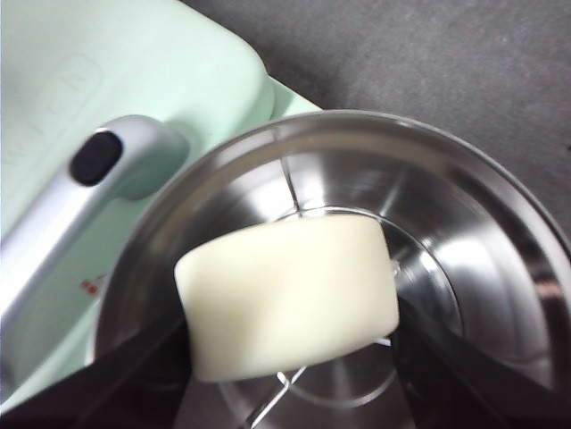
I need the length of the smooth off-white bun @ x=290, y=309. Give it in mm. Format: JSON

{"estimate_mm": 59}

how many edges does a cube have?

twelve edges

Quick check: width of the smooth off-white bun @ x=290, y=309? Give it in mm. Format: JSON

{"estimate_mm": 39}

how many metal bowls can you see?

there's just one metal bowl.

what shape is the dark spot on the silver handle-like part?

a rounded oval

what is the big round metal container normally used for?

mixing or holding food

